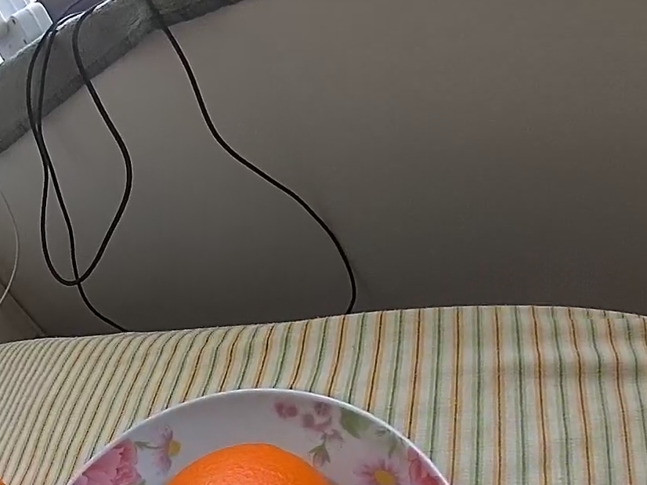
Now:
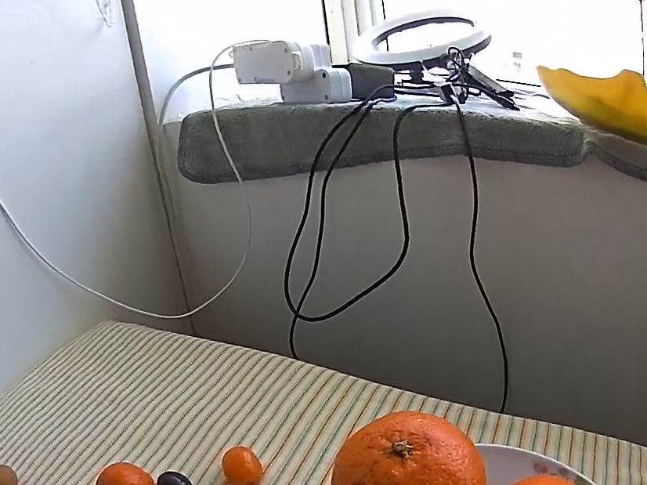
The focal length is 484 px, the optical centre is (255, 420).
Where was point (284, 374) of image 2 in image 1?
[44, 362]
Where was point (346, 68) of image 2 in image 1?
[39, 1]
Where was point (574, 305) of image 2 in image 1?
[379, 143]
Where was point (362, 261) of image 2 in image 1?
[119, 192]
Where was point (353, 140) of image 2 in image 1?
[49, 75]
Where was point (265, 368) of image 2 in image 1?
[30, 361]
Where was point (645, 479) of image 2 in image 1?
[508, 361]
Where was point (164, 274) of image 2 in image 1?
out of view
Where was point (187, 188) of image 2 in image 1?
out of view
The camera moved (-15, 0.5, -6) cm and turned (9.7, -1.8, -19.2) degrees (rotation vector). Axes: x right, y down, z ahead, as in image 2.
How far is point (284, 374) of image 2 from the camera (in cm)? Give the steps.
In image 1: (44, 362)
Lens distortion: too large to triangulate
Depth ≈ 38.8 cm
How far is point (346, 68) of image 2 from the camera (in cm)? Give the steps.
In image 1: (39, 1)
Lens distortion: too large to triangulate
Depth ≈ 39.5 cm
